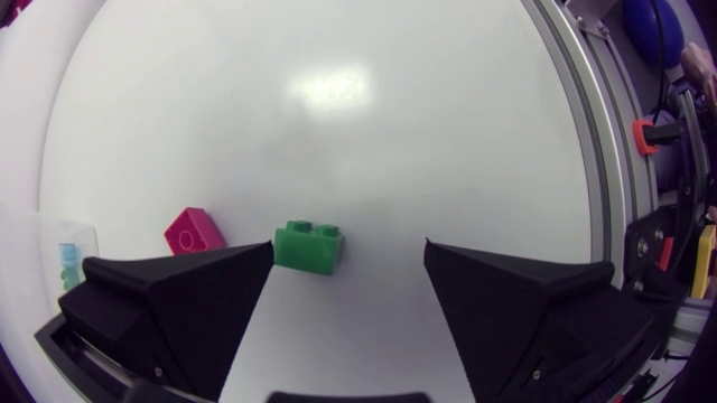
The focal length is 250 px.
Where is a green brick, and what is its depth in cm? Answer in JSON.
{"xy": [307, 246], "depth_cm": 12.0}
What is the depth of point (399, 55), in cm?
16.2
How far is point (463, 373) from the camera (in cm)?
12.8
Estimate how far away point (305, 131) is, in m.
0.161
